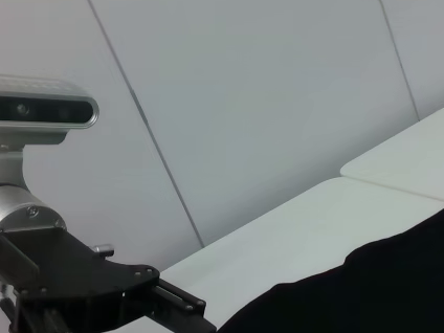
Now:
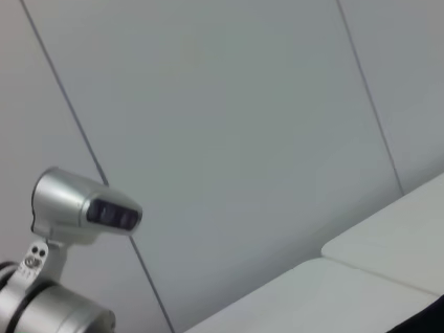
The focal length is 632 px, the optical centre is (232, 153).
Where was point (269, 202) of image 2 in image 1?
[291, 127]
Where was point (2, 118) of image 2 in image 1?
[43, 47]
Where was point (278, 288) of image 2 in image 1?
[299, 204]
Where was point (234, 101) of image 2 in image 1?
[257, 30]
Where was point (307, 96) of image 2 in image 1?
[327, 26]
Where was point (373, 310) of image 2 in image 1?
[388, 217]
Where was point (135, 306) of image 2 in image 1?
[168, 222]
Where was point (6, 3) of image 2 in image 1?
out of view
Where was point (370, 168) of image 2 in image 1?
[387, 95]
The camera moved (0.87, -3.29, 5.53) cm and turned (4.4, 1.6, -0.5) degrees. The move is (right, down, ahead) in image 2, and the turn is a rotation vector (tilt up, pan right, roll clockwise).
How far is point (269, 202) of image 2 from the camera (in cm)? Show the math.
In image 1: (291, 127)
Lens distortion: small
With the camera's turn undone = (291, 127) rotated by (-4.4, -1.6, 0.5) degrees = (273, 176)
Parallax in y = 176 - 202 = -26 px
Pixels from centre = 176 - 153 = 23 px
Depth = (focal length * move down - pixels from centre * move ahead) / parallax = (632 * (-3.29) - 23 * 5.53) / (-26) = (-2079.28 - 127.19) / (-26) = -2206.47 / (-26) = 84.9 cm
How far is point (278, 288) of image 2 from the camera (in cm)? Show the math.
In image 1: (299, 204)
Lens distortion: small
With the camera's turn undone = (299, 204) rotated by (-4.4, -1.6, 0.5) degrees = (281, 254)
Parallax in y = 254 - 288 = -34 px
Pixels from centre = 254 - 153 = 101 px
Depth = (focal length * move down - pixels from centre * move ahead) / parallax = (632 * (-3.29) - 101 * 5.53) / (-34) = (-2079.28 - 558.53) / (-34) = -2637.81 / (-34) = 77.6 cm
